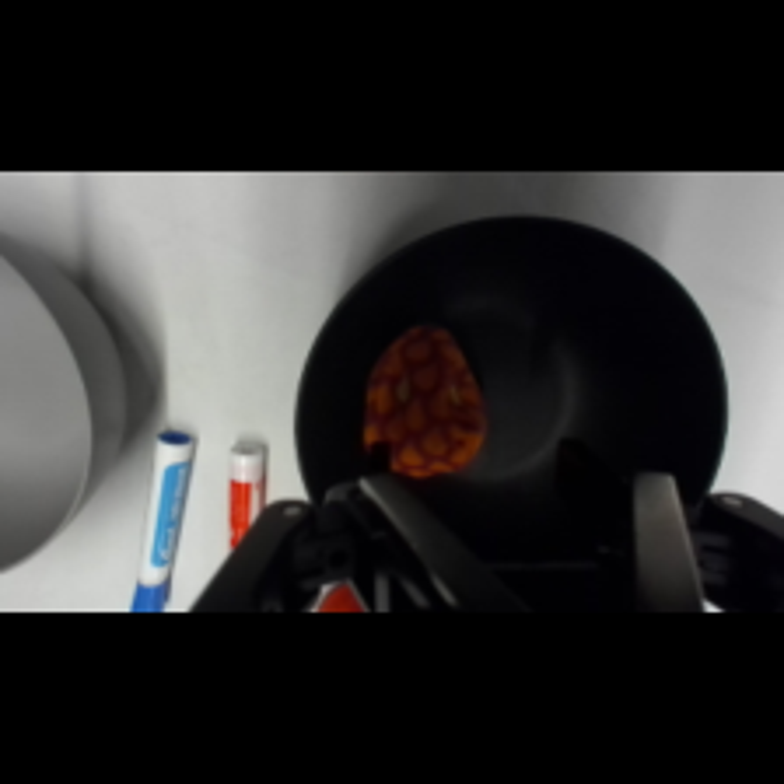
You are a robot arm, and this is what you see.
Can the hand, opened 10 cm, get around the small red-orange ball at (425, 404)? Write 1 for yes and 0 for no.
1
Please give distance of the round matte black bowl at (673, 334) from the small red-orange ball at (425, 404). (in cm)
They're about 10.8 cm apart.
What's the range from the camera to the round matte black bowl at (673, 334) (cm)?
It's roughly 17.4 cm from the lens.
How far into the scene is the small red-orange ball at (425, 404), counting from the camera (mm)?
I'd estimate 203 mm.
